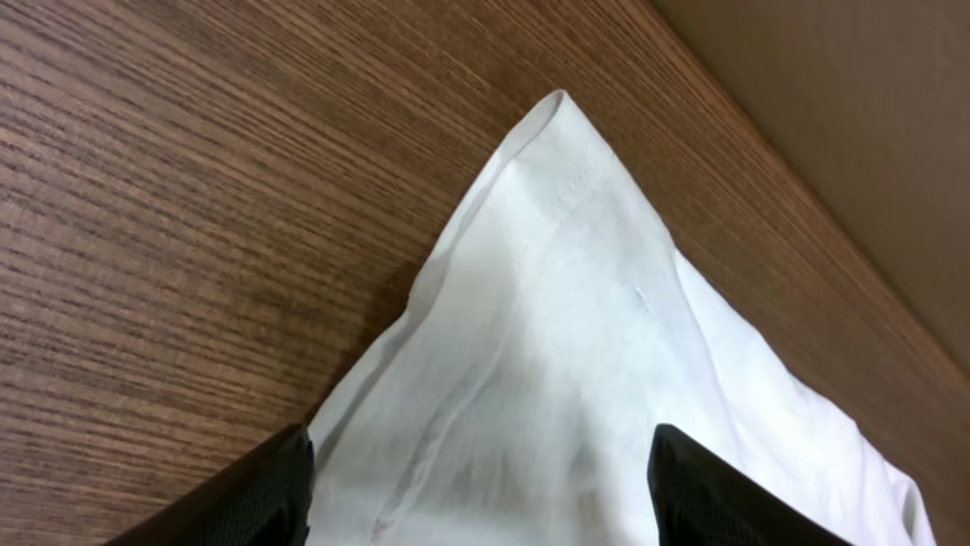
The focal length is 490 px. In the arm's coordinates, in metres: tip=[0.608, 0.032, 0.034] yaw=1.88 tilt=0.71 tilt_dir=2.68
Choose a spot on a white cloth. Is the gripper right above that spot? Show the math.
White cloth: pixel (567, 342)
Going straight down, the gripper lands at: (404, 406)
Gap right in the picture ≈ 0.054 m
Gap up in the picture ≈ 0.014 m
Picture right, in the arm's axes = (cos(yaw), sin(yaw)) = (cos(1.88), sin(1.88)) = (-0.304, 0.953)
Picture up, in the arm's axes = (-sin(yaw), cos(yaw)) = (-0.953, -0.304)
Move = gap right * picture right + gap up * picture up = 0.054 * (-0.304, 0.953) + 0.014 * (-0.953, -0.304) = (-0.030, 0.047) m
Target = tip + move = (0.608, 0.032) + (-0.030, 0.047) = (0.578, 0.079) m
Length of the move = sqrt((-0.030)^2 + 0.047^2) = 0.056 m
Lined up (within 0.02 m)? 0.056 >= 0.02, so no
